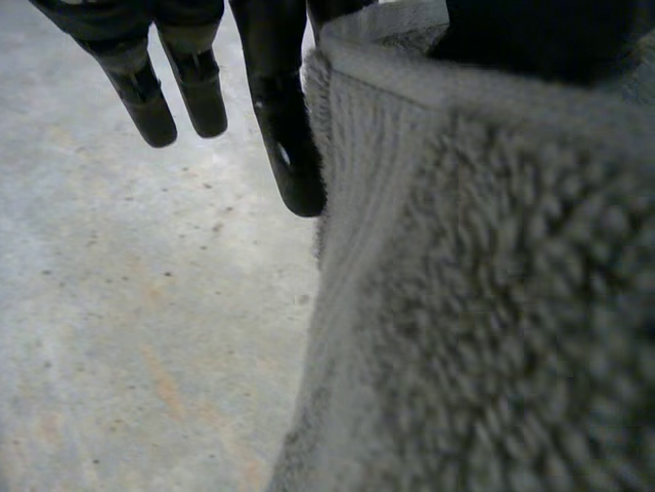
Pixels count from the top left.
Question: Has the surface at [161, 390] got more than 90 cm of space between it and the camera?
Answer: No

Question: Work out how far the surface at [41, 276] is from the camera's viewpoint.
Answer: Maybe 56.2 cm.

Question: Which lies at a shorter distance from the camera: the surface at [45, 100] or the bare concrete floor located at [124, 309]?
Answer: The bare concrete floor located at [124, 309].

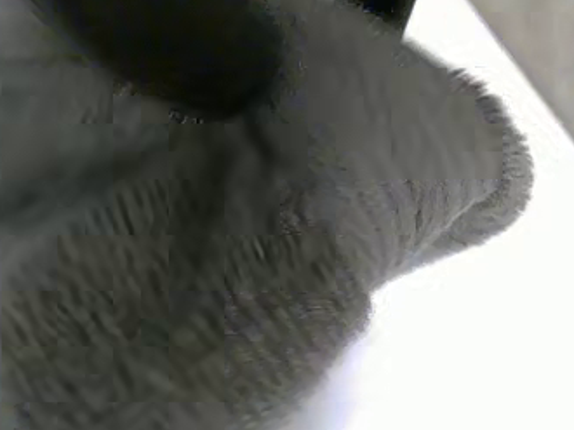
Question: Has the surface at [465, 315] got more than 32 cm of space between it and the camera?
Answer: Yes

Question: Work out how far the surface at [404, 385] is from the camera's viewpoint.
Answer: Maybe 43.4 cm.

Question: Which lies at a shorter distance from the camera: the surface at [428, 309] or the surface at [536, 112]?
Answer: The surface at [428, 309].

